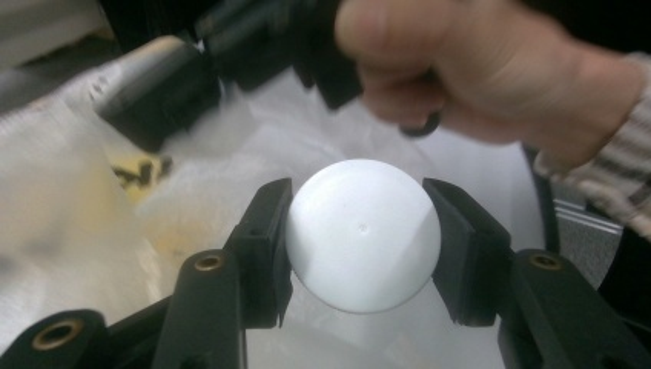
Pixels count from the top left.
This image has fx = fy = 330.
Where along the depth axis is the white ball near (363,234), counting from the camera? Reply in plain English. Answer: In camera coordinates, the white ball near (363,234) has a depth of 7.4 cm.
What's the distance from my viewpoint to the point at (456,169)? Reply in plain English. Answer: The point at (456,169) is at a depth of 34.6 cm.
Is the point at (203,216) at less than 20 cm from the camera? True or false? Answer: False.
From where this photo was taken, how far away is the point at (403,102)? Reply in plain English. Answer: In camera coordinates, the point at (403,102) has a depth of 15.8 cm.
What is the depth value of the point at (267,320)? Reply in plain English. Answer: The camera sees the point at (267,320) at a depth of 7.4 cm.
